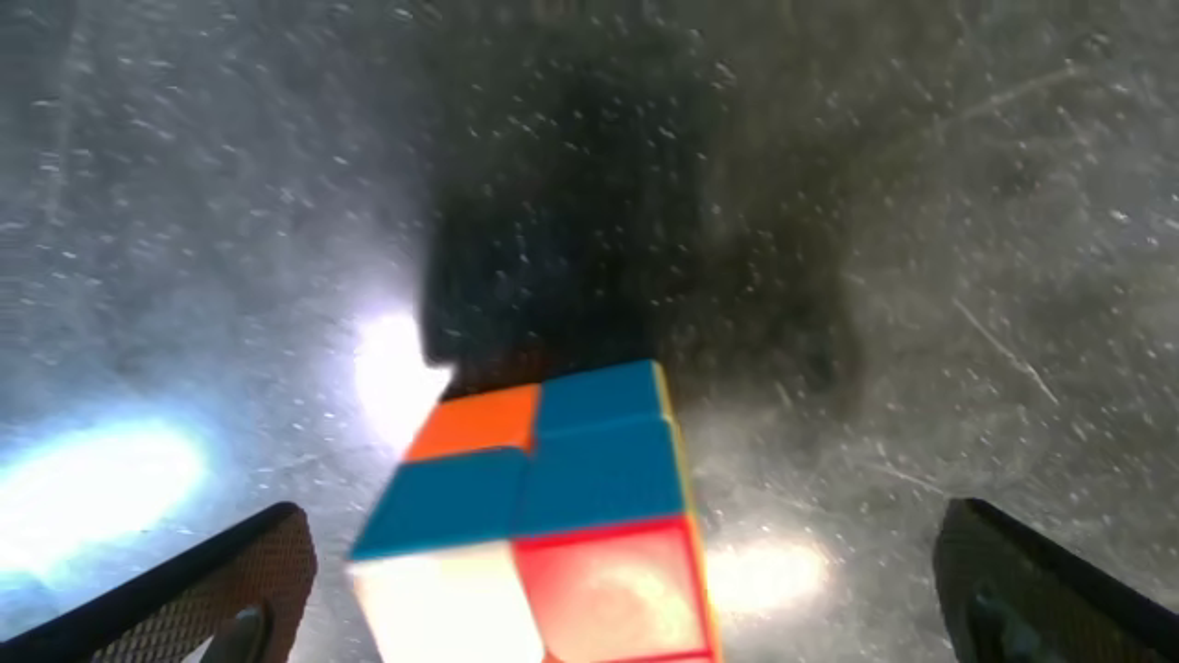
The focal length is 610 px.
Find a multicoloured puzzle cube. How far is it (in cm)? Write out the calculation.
Pixel: (529, 562)
Edge pixels: (353, 573), (691, 509)
Size in pixels = sqrt((691 - 353)^2 + (573 - 509)^2) = 344 px
Actual size ≈ 5.0 cm
Depth = focal length * actual size / size in pixels = 610 * 5.0 / 344 = 8.9 cm
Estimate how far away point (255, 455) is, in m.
0.141
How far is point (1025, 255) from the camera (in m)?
0.120
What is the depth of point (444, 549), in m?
0.086
